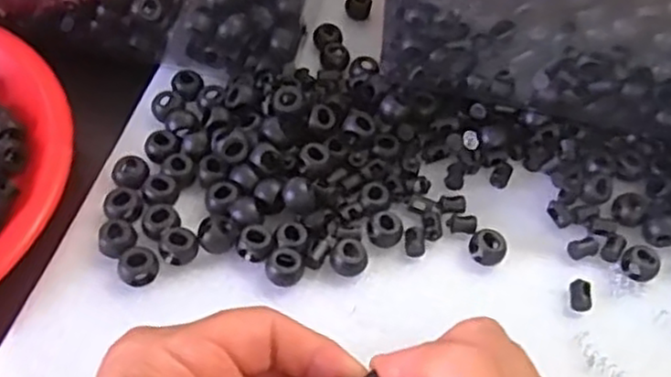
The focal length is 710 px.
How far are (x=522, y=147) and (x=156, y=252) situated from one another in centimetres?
20.2

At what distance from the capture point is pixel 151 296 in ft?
1.050

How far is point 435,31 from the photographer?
36.2cm

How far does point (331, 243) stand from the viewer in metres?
0.339

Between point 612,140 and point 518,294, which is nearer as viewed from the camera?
point 518,294

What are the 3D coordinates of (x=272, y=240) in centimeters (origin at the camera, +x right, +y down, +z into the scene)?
(-2.9, 2.4, 33.0)

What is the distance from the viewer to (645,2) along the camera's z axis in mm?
329

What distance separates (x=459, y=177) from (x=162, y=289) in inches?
6.38

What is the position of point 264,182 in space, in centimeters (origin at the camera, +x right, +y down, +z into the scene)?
(-3.5, -0.3, 34.8)

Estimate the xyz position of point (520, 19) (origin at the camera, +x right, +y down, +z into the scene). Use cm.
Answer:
(9.0, -8.2, 34.6)

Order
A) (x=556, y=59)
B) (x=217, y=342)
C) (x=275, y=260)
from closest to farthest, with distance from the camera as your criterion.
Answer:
(x=217, y=342) → (x=275, y=260) → (x=556, y=59)

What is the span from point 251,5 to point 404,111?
108 mm

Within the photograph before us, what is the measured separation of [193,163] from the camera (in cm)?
35.5

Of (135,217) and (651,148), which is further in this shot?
(651,148)

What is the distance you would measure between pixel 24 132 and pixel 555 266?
278 millimetres

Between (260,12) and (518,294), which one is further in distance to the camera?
(260,12)

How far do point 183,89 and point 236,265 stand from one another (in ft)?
0.370

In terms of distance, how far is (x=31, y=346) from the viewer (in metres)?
0.299

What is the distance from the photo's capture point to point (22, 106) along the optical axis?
37.5 centimetres

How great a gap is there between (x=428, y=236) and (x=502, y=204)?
0.049 metres

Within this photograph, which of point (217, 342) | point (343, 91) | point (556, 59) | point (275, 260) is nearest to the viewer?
point (217, 342)

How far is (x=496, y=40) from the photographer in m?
0.358

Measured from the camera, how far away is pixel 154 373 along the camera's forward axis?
0.728ft
